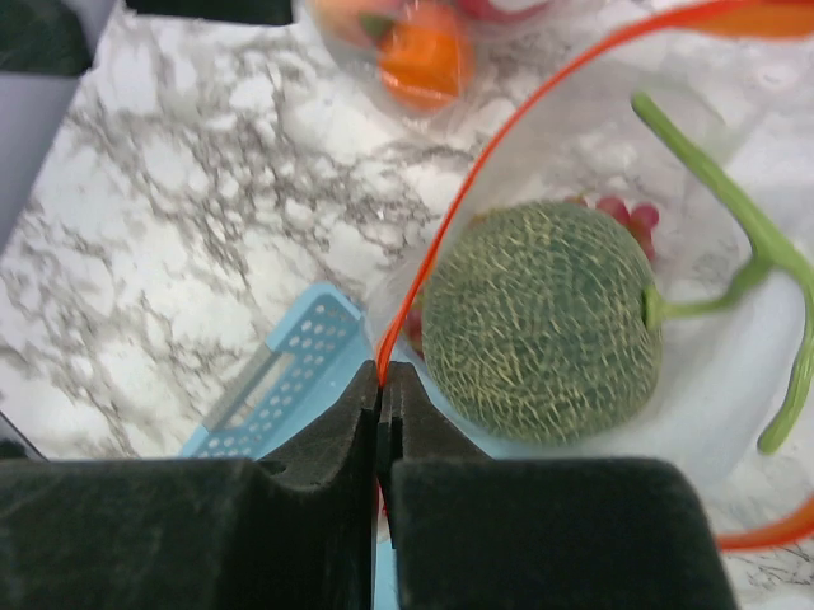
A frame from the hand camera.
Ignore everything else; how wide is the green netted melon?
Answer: 9.5 centimetres.
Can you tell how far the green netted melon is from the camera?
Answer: 20.7 centimetres.
